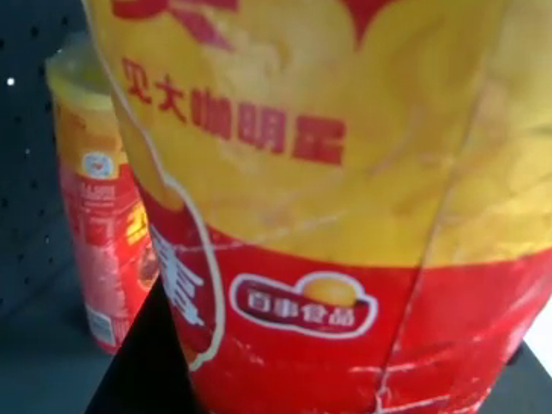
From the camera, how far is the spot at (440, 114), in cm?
Somewhere near 3.8 cm.
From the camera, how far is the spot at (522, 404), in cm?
Somewhere near 7.4 cm.
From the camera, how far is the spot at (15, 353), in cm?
Somewhere near 33.9 cm.
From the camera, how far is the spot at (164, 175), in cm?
Somewhere near 4.9 cm.
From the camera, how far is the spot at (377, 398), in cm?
Somewhere near 5.8 cm.
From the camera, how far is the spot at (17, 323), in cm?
Somewhere near 35.8 cm.
